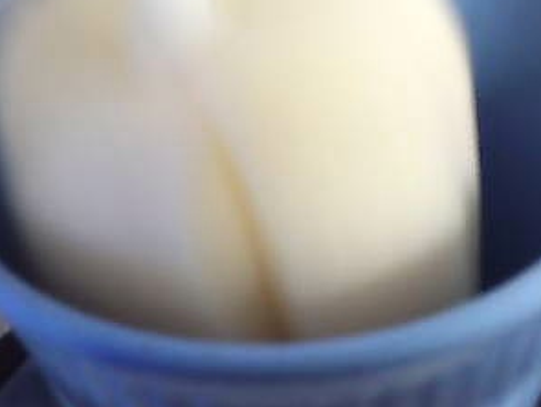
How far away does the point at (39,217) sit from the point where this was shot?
0.097 m.
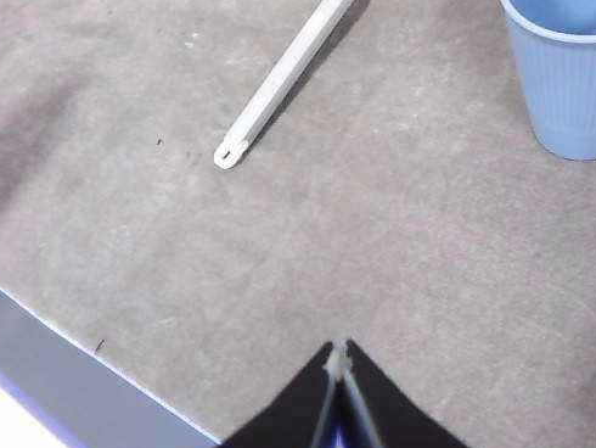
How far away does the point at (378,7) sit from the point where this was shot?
0.410 m.
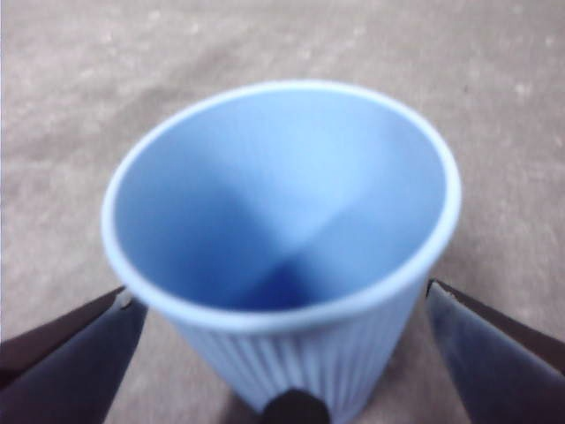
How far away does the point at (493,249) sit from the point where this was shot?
0.200 m.
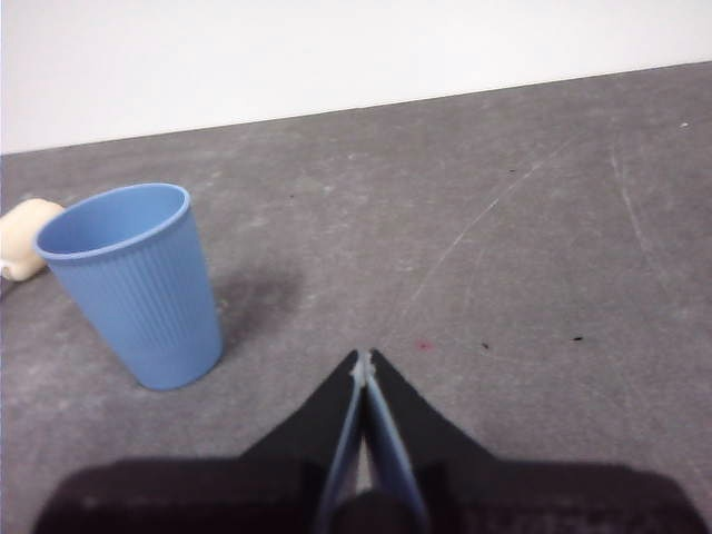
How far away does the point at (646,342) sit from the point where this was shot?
0.278 m.
